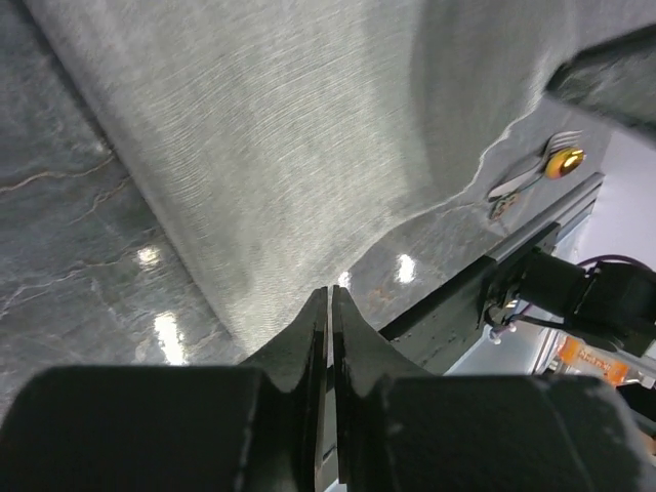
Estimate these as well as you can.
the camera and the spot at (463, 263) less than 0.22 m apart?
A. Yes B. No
B
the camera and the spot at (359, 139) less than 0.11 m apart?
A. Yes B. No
B
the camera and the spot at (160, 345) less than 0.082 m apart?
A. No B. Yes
A
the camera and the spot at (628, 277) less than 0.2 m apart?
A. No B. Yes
A
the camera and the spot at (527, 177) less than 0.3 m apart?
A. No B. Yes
A
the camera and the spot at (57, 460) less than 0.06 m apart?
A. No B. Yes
B
